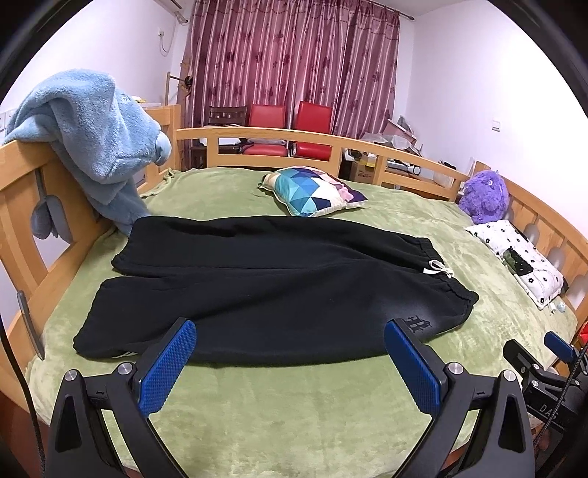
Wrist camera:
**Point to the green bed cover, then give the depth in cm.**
(287, 405), 28.3 centimetres

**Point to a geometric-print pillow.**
(312, 191)

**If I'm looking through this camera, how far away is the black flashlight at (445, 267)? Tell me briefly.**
I can't spot any black flashlight.

